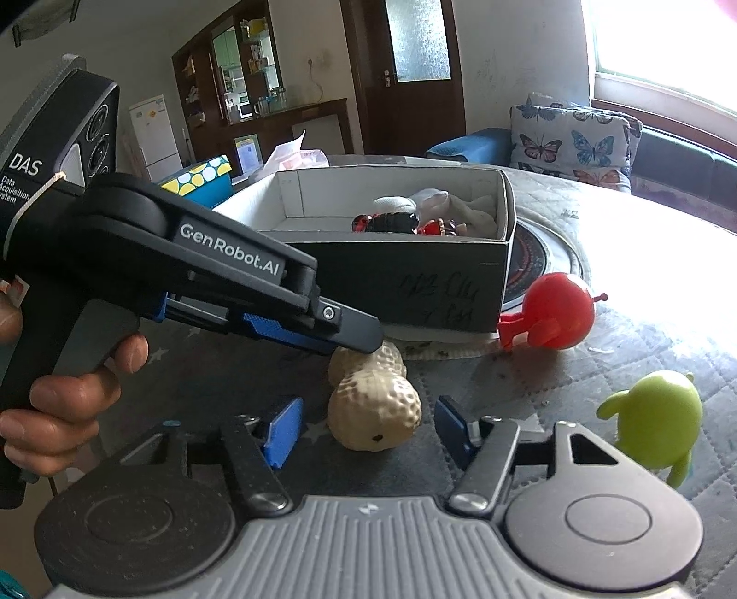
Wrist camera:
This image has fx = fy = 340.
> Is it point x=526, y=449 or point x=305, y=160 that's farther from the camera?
point x=305, y=160
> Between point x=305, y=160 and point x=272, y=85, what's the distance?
119.8 inches
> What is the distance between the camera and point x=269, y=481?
2.4 inches
